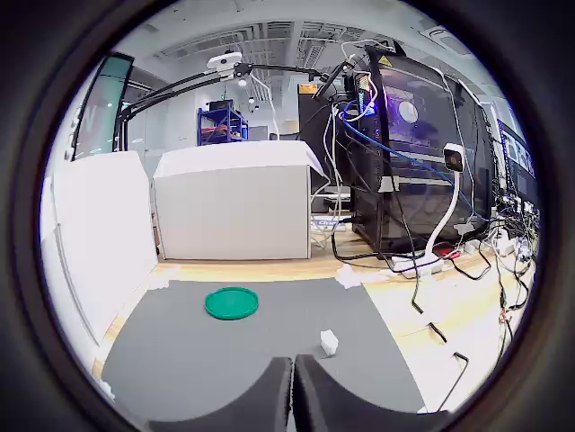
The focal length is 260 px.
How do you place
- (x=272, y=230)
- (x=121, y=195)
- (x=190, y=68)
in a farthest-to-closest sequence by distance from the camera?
(x=190, y=68)
(x=272, y=230)
(x=121, y=195)

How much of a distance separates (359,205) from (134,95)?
387.3 centimetres

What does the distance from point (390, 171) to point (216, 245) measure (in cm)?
38.4

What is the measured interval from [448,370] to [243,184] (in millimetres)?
489

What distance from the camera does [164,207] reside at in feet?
1.606

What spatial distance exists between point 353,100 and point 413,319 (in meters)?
0.510

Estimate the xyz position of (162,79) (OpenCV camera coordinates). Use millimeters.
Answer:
(-2128, -2387, 2818)

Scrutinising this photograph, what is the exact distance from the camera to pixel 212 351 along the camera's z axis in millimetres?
257

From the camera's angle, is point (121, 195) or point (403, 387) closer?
point (403, 387)

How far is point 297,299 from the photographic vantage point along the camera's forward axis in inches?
14.97

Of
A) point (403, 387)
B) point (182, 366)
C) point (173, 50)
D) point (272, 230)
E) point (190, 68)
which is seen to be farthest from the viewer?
point (190, 68)

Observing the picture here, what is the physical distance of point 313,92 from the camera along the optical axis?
0.671 m

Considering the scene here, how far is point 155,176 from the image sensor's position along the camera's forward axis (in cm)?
46.8

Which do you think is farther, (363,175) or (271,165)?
(363,175)

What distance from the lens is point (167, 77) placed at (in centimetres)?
296.6

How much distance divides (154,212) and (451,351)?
623 mm

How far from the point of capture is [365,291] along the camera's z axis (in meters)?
0.390

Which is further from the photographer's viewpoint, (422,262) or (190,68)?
(190,68)

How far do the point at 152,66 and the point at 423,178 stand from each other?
383.4 centimetres

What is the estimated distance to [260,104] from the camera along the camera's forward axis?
477.4cm

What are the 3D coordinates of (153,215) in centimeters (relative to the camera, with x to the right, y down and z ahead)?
(-31.1, -1.7, 49.7)

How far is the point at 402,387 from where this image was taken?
17.0cm

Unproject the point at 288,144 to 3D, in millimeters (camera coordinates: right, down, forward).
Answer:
(-3, -164, 513)
